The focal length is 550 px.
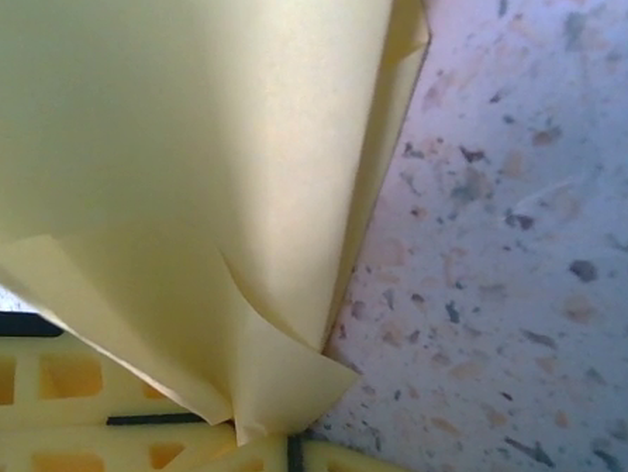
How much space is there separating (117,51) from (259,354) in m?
0.046

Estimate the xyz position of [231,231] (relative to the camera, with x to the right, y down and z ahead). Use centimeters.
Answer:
(-1.1, -0.1, 7.5)

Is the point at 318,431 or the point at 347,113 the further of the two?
the point at 318,431

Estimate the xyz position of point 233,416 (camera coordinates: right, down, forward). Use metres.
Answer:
(-0.014, 0.031, 0.092)

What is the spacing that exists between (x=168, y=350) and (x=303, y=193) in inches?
1.39

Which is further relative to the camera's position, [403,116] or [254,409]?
[254,409]

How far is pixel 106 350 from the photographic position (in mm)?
83

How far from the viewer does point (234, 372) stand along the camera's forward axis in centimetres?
8.6

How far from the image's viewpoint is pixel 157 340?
0.276ft

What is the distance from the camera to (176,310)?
0.271 feet

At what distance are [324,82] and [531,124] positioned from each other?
0.074 feet

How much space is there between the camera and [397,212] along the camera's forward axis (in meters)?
0.067

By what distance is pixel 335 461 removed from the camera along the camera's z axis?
7.8 cm

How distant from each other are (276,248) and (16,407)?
48mm

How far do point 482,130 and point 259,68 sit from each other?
2.6cm

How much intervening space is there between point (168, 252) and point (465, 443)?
0.047 m

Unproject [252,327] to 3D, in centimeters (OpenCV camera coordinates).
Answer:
(-0.9, 1.4, 8.1)

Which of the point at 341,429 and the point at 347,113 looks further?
the point at 341,429

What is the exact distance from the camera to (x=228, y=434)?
92 millimetres

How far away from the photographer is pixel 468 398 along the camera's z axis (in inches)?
2.63

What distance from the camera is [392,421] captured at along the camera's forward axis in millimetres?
76
